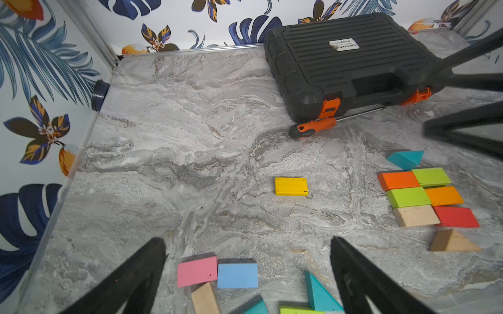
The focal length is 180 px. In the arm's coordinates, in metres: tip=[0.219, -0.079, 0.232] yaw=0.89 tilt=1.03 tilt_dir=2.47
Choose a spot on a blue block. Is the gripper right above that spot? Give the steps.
Blue block: at (236, 275)
Going straight down, the gripper lands at: (248, 260)
Offset right in the image: about -0.018 m
Offset up in the image: about -0.018 m
Image right, in the arm's axes = (cos(yaw), sin(yaw)) = (cos(0.89), sin(0.89)) = (0.629, 0.777)
Image up, in the arm's axes = (-sin(yaw), cos(yaw)) = (-0.777, 0.629)
Move = offset right * image right + offset up * image up = -0.018 * (0.629, 0.777) + (-0.018) * (-0.777, 0.629) = (0.003, -0.025) m
New position = tip + move = (0.219, -0.079) + (0.003, -0.025) = (0.222, -0.104) m
Length of the move = sqrt(0.003^2 + (-0.025)^2) = 0.025 m
Lined up (within 0.02 m)? 0.025 >= 0.02, so no
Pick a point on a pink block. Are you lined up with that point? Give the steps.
Pink block: at (200, 270)
Going straight down, the gripper lands at: (248, 260)
Offset right in the image: about -0.075 m
Offset up in the image: about -0.013 m
Image right, in the arm's axes = (cos(yaw), sin(yaw)) = (cos(0.89), sin(0.89)) = (0.629, 0.777)
Image up, in the arm's axes = (-sin(yaw), cos(yaw)) = (-0.777, 0.629)
Move = offset right * image right + offset up * image up = -0.075 * (0.629, 0.777) + (-0.013) * (-0.777, 0.629) = (-0.037, -0.066) m
New position = tip + move = (0.219, -0.079) + (-0.037, -0.066) = (0.182, -0.145) m
Length of the move = sqrt((-0.037)^2 + (-0.066)^2) = 0.076 m
Lined up (within 0.02 m)? 0.076 >= 0.02, so no
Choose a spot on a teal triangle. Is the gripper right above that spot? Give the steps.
Teal triangle: at (406, 159)
Going straight down, the gripper lands at: (248, 260)
Offset right in the image: about 0.303 m
Offset up in the image: about 0.155 m
Image right, in the arm's axes = (cos(yaw), sin(yaw)) = (cos(0.89), sin(0.89)) = (0.629, 0.777)
Image up, in the arm's axes = (-sin(yaw), cos(yaw)) = (-0.777, 0.629)
Move = offset right * image right + offset up * image up = 0.303 * (0.629, 0.777) + 0.155 * (-0.777, 0.629) = (0.070, 0.333) m
New position = tip + move = (0.219, -0.079) + (0.070, 0.333) = (0.289, 0.254) m
Length of the move = sqrt(0.070^2 + 0.333^2) = 0.340 m
Lined up (within 0.02 m)? 0.340 >= 0.02, so no
